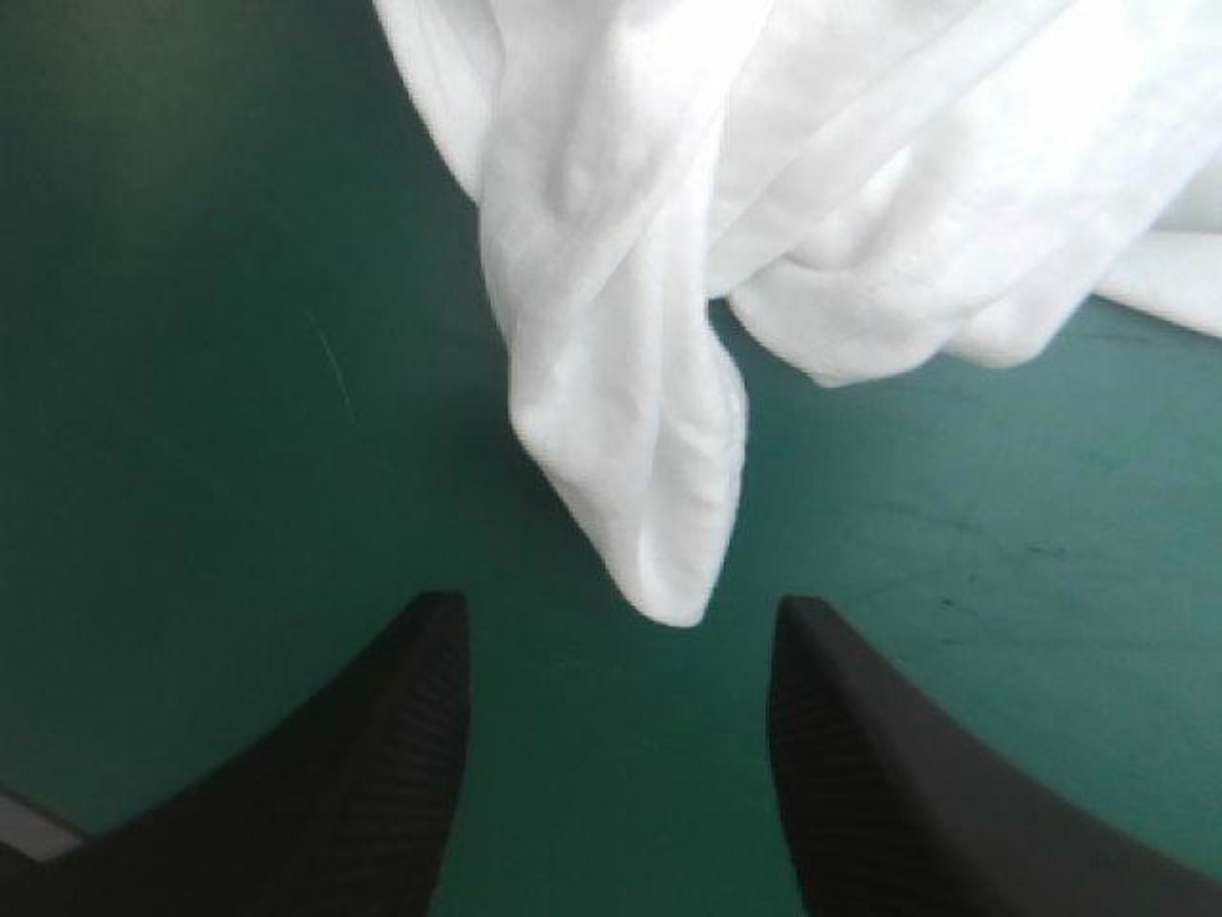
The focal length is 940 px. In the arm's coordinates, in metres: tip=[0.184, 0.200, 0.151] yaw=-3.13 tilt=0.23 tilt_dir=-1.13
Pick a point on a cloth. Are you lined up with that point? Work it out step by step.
Cloth: pixel (902, 180)
Where the gripper would land: (643, 543)
Offset right in the picture: about 0.043 m
Offset up in the picture: about 0.067 m
Picture right, in the arm's axes = (cos(yaw), sin(yaw)) = (cos(-3.13), sin(-3.13)) = (-1.000, -0.012)
Picture up, in the arm's axes = (-sin(yaw), cos(yaw)) = (0.012, -1.000)
Move = offset right * picture right + offset up * picture up = 0.043 * (-1.000, -0.012) + 0.067 * (0.012, -1.000) = (-0.042, -0.068) m
Target = tip + move = (0.184, 0.200) + (-0.042, -0.068) = (0.142, 0.132) m
Length of the move = sqrt((-0.042)^2 + (-0.068)^2) = 0.080 m
Lined up (within 0.02 m)? 0.080 >= 0.02, so no
